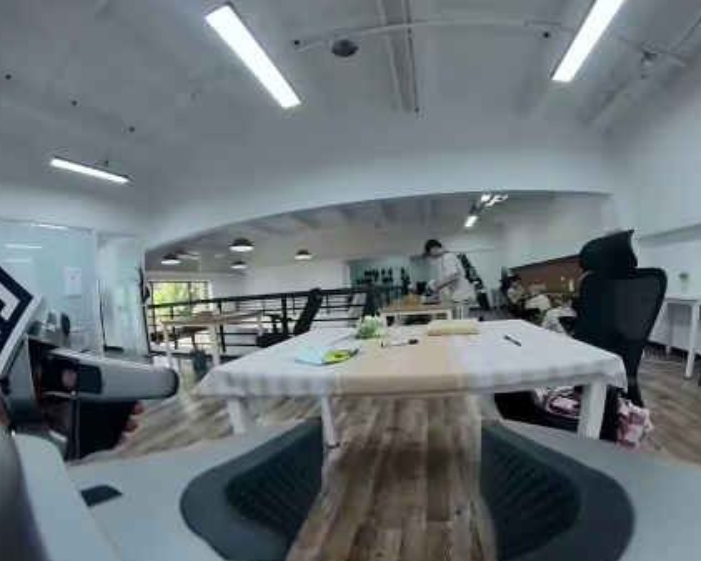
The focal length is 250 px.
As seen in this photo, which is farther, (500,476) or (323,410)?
(323,410)

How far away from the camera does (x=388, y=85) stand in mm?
2990

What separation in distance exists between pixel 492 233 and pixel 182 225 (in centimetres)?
637.7

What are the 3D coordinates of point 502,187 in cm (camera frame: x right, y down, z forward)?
(198.4, -129.9, 289.8)

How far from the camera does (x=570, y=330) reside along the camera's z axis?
8.489 feet

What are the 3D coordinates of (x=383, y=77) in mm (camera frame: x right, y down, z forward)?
(342, -2702, 2845)

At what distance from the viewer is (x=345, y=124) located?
351.4 centimetres

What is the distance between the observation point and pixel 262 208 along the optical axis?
3.881 meters

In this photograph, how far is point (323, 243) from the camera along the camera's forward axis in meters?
5.802

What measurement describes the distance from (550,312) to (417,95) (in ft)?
11.658

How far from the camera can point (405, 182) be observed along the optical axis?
3.285m

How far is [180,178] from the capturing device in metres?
4.347

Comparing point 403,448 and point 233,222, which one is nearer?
point 403,448

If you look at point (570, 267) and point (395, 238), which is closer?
point (570, 267)

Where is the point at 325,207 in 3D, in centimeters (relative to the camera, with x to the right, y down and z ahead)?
(-37.7, -106.9, 365.4)

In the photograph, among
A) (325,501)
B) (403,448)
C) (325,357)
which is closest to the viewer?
(325,357)

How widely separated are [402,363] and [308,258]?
5.267 meters

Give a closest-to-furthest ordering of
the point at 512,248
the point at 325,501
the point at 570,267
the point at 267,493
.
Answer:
the point at 267,493 → the point at 325,501 → the point at 570,267 → the point at 512,248

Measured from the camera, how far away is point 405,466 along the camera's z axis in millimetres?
1182

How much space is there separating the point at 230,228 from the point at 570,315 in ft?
17.816

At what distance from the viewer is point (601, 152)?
2393 mm

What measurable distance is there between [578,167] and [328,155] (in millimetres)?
3653

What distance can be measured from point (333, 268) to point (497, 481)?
560.7 cm
